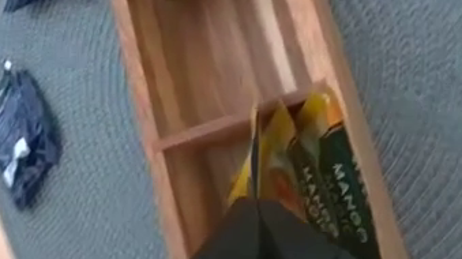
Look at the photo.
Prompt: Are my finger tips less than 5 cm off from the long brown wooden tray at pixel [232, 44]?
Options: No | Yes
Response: No

